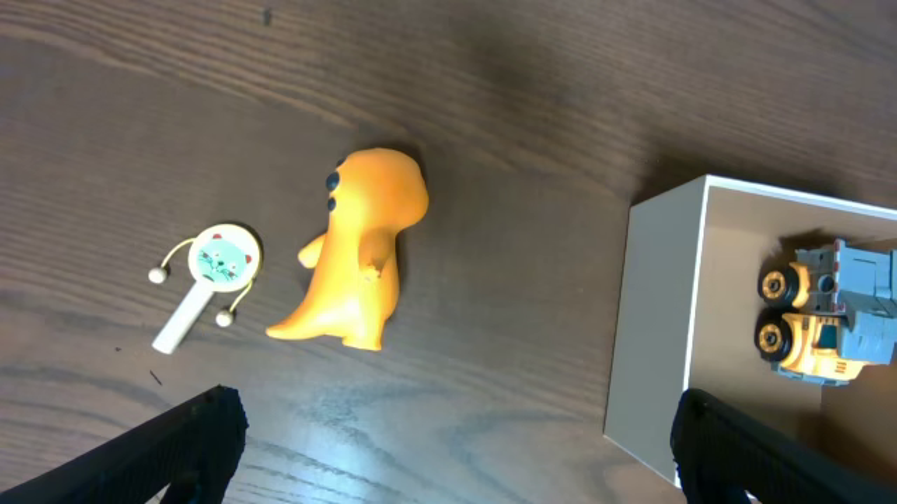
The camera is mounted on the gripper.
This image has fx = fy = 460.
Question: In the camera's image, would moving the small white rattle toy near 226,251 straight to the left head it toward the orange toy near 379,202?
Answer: no

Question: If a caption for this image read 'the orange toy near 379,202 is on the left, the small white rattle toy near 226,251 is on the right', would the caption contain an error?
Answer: yes

